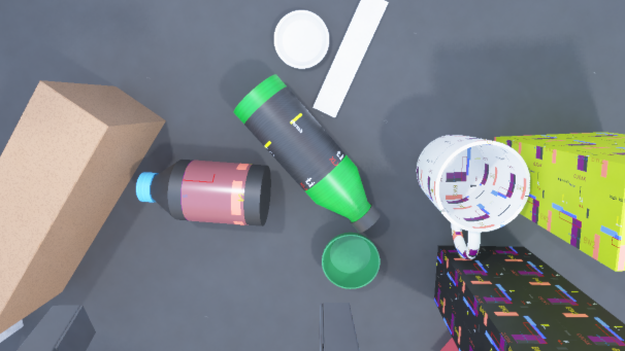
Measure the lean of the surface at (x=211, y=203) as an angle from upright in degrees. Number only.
84

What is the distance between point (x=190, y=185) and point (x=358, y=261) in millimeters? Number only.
196

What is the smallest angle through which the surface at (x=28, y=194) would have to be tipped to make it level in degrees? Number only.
0

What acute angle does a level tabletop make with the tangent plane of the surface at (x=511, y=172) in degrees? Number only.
89

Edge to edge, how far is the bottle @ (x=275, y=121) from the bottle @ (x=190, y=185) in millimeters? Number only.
11

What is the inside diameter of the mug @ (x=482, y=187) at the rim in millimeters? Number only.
73

